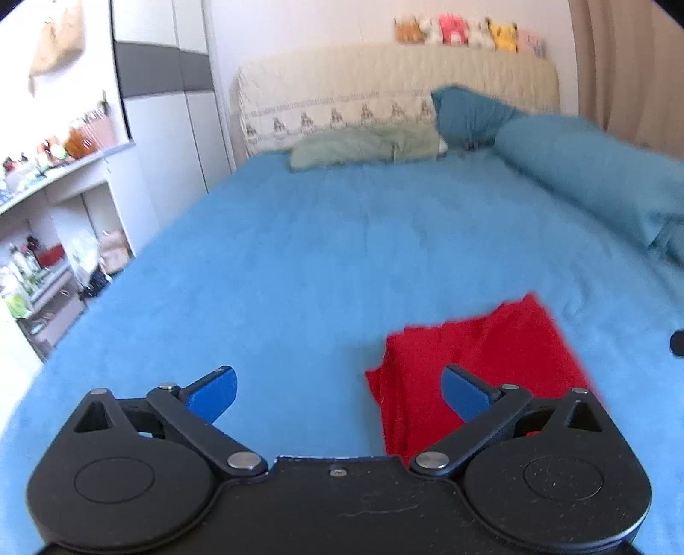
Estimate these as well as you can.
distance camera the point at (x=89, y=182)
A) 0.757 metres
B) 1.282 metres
A
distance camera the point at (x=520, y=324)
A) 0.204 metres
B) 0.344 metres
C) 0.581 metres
B
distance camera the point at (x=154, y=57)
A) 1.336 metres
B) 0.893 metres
B
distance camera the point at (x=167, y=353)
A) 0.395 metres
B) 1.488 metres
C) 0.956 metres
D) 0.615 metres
A
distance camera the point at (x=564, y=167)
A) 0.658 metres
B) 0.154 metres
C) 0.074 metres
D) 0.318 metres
A
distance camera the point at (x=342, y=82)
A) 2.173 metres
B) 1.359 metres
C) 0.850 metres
B
